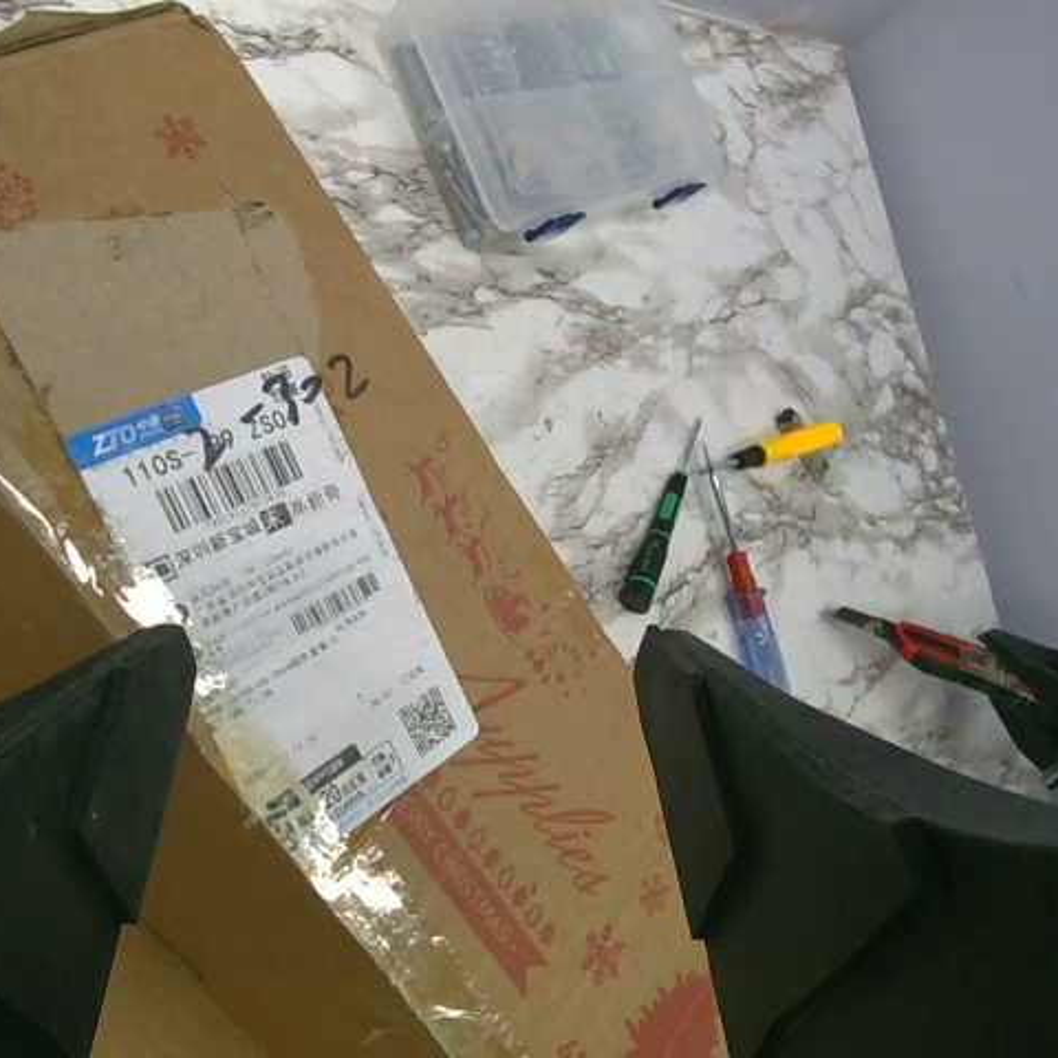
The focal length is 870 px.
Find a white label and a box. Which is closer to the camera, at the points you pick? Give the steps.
White label: pixel (232, 490), depth ≈ 24.2 cm
Box: pixel (556, 109), depth ≈ 47.4 cm
Comparison: 24.2 < 47.4
Answer: white label
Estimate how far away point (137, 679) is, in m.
0.12
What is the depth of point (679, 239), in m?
0.58
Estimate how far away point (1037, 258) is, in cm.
69.6
